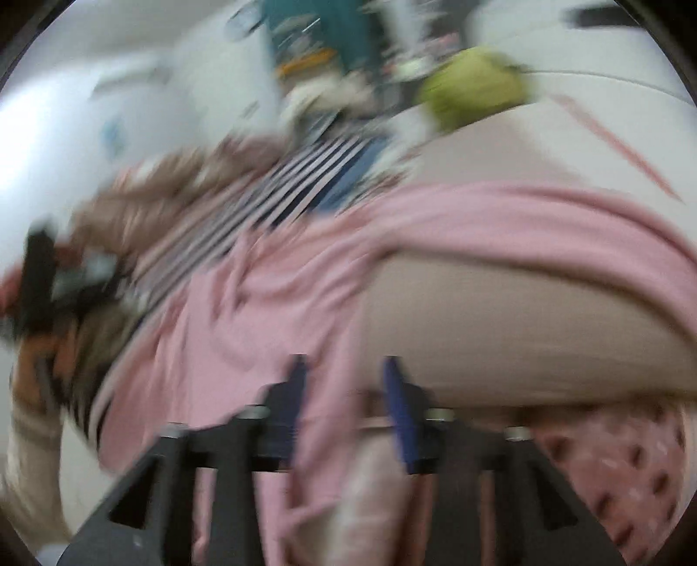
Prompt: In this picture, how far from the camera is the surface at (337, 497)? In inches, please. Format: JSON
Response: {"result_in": 5.5}

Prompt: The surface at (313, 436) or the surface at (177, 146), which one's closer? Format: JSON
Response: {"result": "surface at (313, 436)"}

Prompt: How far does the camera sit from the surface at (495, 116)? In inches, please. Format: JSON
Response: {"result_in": 16.0}

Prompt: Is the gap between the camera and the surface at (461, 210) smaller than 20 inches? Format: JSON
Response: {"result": true}

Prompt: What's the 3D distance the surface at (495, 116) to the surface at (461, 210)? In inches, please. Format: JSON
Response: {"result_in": 18.3}

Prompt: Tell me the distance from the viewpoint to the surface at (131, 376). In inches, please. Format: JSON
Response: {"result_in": 10.2}

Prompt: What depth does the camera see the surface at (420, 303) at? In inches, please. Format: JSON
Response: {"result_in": 6.6}

